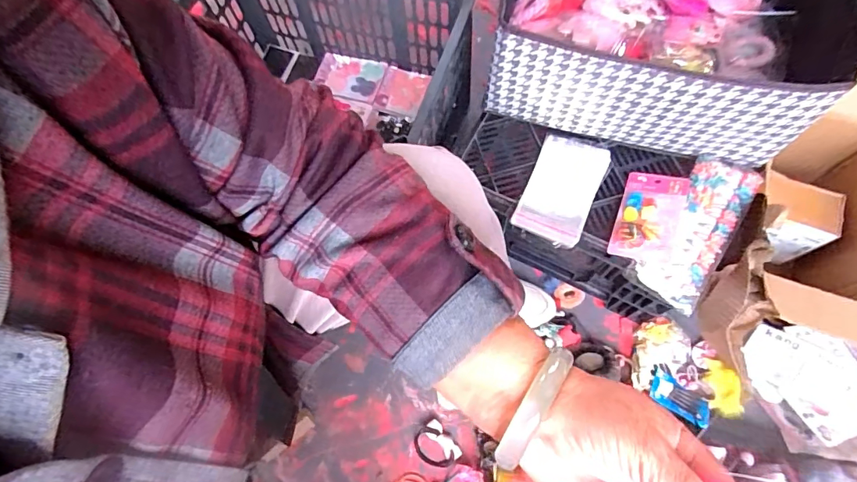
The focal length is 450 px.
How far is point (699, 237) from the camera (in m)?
0.607
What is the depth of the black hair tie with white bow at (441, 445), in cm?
70.2
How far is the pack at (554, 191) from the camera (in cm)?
65.8
